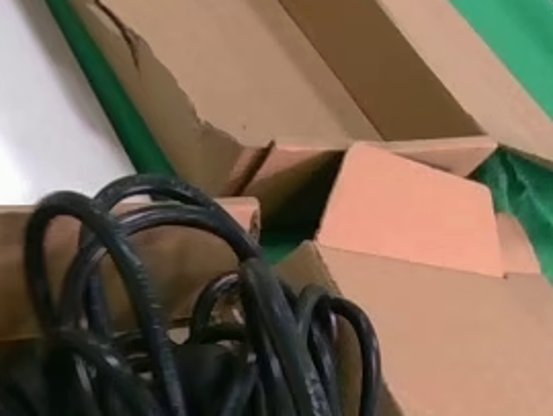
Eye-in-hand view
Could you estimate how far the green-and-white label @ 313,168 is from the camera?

There isn't a green-and-white label in this view.

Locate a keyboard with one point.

This image doesn't seem to have a keyboard in it.

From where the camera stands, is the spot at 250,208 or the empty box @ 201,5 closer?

Pretty sure it's the spot at 250,208.

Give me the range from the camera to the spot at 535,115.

Estimated at 65.6 cm.

